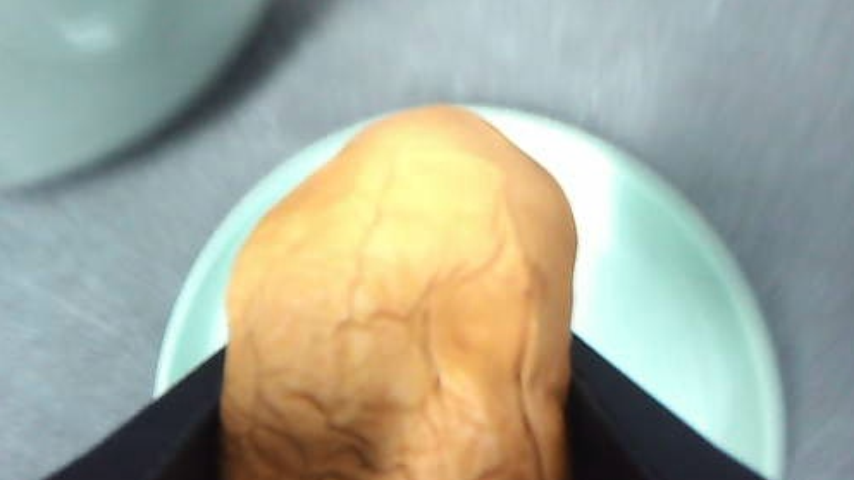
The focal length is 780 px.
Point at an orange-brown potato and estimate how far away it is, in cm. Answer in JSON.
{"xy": [400, 351], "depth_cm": 9.2}
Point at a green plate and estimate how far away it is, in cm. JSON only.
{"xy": [663, 300], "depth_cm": 27.2}
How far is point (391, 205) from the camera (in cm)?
9.7
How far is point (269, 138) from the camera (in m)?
0.321
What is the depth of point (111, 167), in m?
0.326
